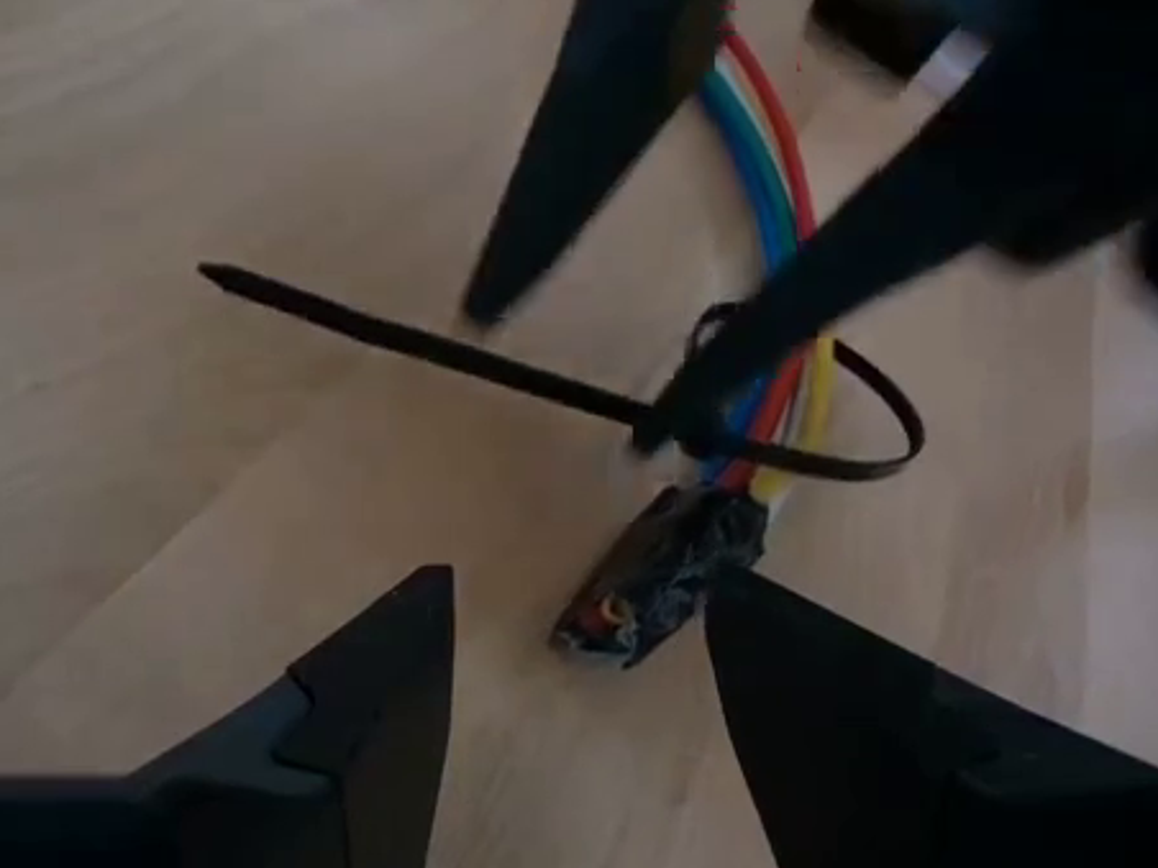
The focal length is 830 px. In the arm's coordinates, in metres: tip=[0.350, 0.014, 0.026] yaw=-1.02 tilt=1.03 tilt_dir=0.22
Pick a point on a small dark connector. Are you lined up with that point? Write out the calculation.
Small dark connector: at (659, 577)
Going straight down, the gripper lands at: (494, 669)
Gap right in the image ≈ 0.021 m
Gap up in the image ≈ 0.014 m
Image right, in the arm's axes = (cos(yaw), sin(yaw)) = (cos(-1.02), sin(-1.02)) = (0.523, -0.852)
Image up, in the arm's axes = (-sin(yaw), cos(yaw)) = (0.852, 0.523)
Move = gap right × image right + gap up × image up = 0.021 × (0.523, -0.852) + 0.014 × (0.852, 0.523) = (0.023, -0.011) m
New position = tip + move = (0.350, 0.014) + (0.023, -0.011) = (0.373, 0.003) m
Distance to move = √(0.023² + (-0.011)²) = 0.025 m
Lined up (within 0.02 m)? 0.025 ≥ 0.02, so no
